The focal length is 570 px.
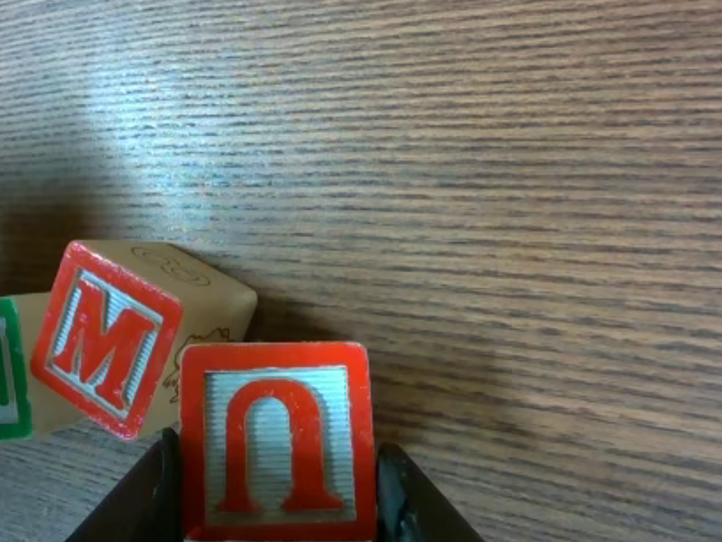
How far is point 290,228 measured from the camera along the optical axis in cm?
12.5

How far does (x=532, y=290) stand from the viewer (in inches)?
4.43

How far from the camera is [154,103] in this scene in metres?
0.135

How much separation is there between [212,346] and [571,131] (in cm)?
7.5

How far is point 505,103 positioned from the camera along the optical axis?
11.3 cm

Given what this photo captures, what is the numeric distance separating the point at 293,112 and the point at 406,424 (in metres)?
0.071

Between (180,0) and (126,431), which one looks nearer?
(126,431)

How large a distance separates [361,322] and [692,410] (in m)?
0.060

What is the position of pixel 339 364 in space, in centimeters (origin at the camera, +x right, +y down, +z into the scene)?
(-0.4, 1.5, 9.1)

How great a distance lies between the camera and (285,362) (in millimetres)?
90

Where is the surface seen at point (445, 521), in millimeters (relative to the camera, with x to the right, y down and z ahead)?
(10, 29, 69)

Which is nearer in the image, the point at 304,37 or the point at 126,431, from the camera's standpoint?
the point at 126,431

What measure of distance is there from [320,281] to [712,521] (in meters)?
0.080

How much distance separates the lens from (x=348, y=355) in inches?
3.59

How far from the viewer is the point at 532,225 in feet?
0.367

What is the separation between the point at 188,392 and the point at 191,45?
0.285 ft

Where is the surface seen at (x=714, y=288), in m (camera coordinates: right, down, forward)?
(0.059, 0.003, 0.105)

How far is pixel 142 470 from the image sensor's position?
0.077 metres

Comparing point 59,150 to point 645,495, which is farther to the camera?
point 59,150

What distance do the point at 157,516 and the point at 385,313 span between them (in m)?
0.062

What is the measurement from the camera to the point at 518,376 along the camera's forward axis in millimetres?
114
